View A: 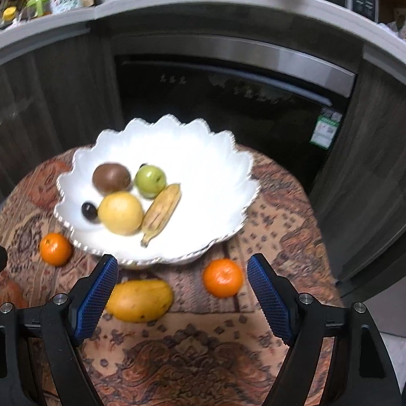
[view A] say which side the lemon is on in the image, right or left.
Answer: left
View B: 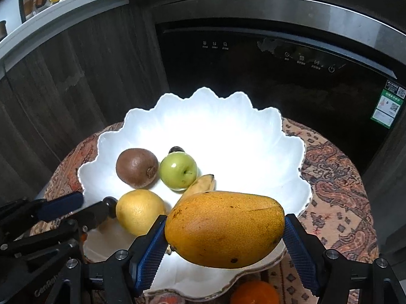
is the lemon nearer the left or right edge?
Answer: left
